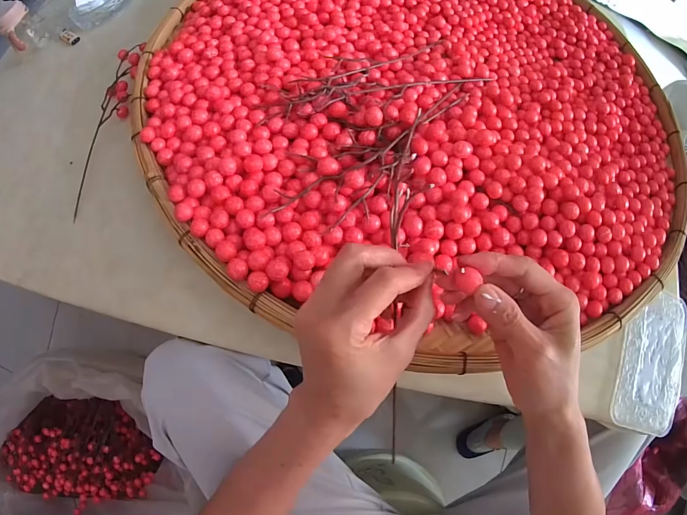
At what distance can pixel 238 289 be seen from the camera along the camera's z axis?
0.291 m

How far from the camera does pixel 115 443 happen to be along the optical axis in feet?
1.973

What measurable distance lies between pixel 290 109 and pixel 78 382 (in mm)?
557

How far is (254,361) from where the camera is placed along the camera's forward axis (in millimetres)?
374

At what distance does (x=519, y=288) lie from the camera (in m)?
0.233

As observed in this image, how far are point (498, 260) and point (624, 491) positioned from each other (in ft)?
2.375

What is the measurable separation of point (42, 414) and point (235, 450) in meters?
0.622

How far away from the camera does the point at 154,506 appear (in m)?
0.531

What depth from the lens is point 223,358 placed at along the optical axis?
356mm

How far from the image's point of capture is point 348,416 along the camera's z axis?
0.220m

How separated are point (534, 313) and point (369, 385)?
0.389 ft

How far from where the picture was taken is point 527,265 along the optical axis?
0.708ft

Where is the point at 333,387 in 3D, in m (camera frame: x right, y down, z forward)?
(-0.006, 0.072, 0.206)

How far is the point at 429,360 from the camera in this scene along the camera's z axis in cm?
28.0

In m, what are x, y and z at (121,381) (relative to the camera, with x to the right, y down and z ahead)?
(-0.384, 0.204, 0.555)

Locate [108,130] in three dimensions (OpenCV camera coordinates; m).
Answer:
(-0.289, -0.169, 0.399)
